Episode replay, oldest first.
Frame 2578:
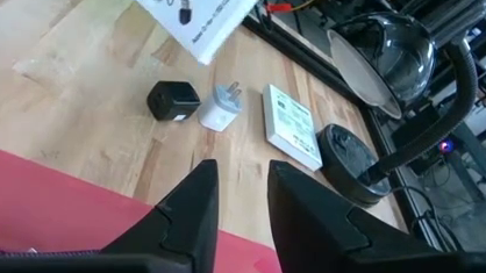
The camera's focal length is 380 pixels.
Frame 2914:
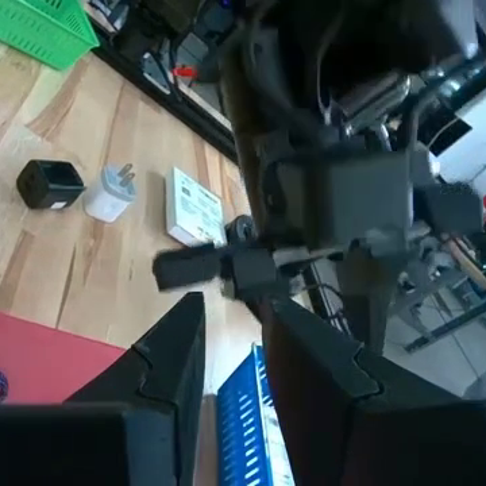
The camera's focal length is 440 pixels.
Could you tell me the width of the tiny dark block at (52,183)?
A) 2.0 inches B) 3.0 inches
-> A
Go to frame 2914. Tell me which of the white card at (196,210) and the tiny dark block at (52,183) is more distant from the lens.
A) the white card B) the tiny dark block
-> A
